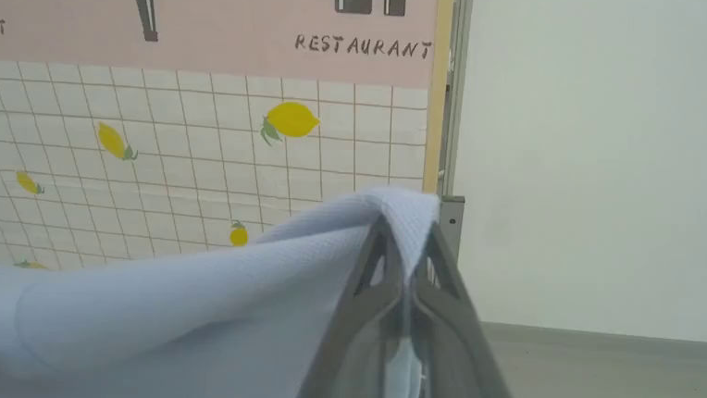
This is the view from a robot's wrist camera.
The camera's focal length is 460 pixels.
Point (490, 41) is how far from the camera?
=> 70.7 cm
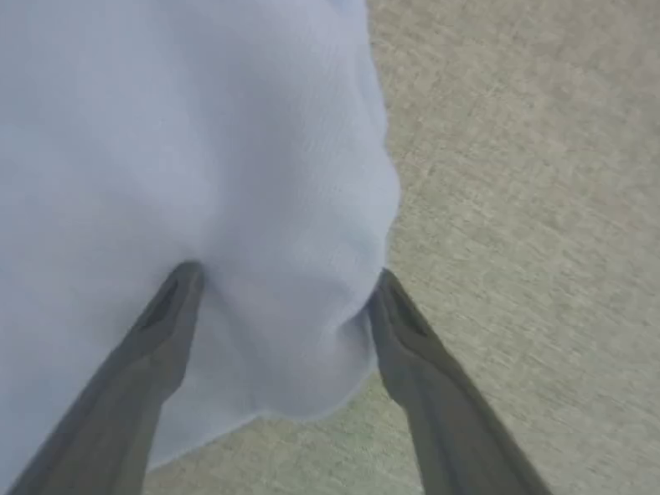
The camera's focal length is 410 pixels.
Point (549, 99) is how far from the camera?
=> 11.5 cm
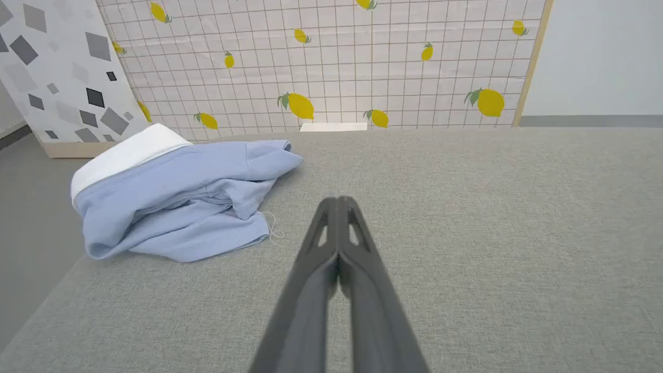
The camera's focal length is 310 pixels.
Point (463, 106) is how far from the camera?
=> 94.7 cm
